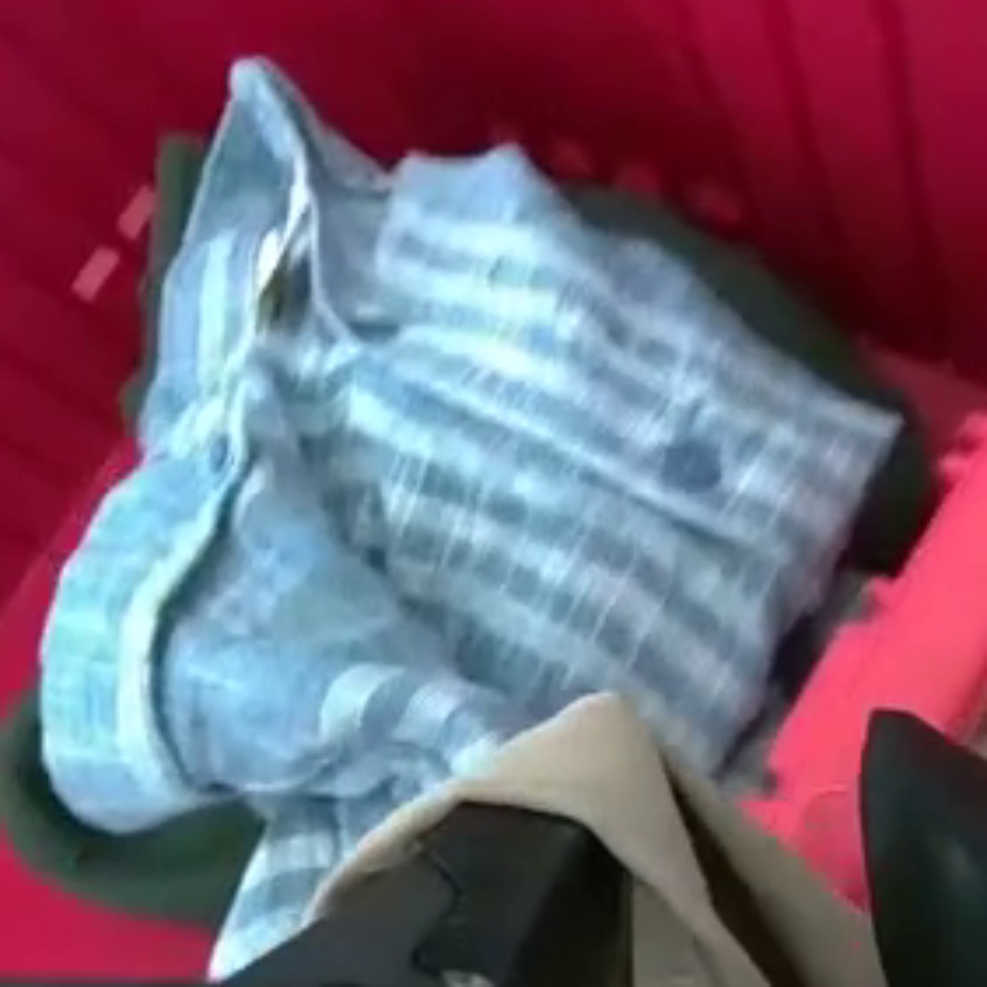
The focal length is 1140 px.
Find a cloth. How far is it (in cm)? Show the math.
Pixel: (481, 509)
Edges: (126, 477), (757, 697)
Apparent size = sqrt((757 - 126)**2 + (697 - 477)**2) = 668 px
Real size ~ 16.8 cm
Depth = focal length * real size / apparent size = 1140 * 16.8 / 668 = 28.7 cm
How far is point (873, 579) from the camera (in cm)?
29.2
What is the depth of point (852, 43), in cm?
27.8
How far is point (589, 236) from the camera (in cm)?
30.5
